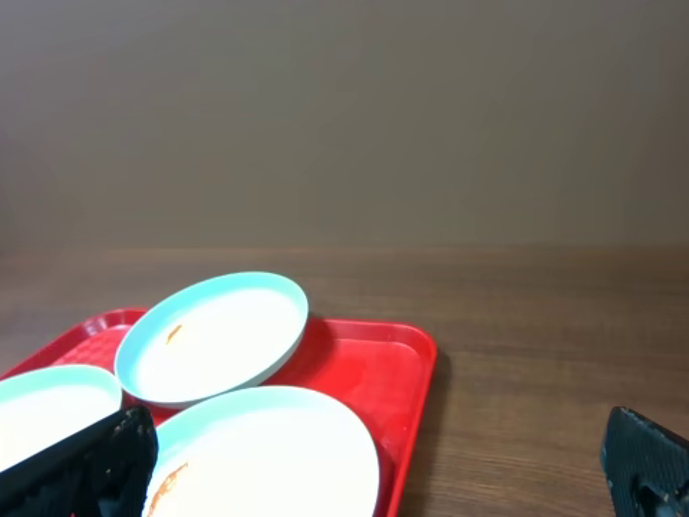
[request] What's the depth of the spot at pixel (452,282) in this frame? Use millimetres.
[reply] It's 516 mm away.
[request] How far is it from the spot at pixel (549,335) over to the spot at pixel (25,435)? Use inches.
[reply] Close to 17.7 in.
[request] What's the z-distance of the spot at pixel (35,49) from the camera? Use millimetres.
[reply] Looks like 682 mm.
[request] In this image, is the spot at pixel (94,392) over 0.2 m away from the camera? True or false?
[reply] true
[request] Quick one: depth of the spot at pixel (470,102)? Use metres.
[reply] Around 0.519 m.
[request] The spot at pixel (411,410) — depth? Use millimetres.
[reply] Around 347 mm.
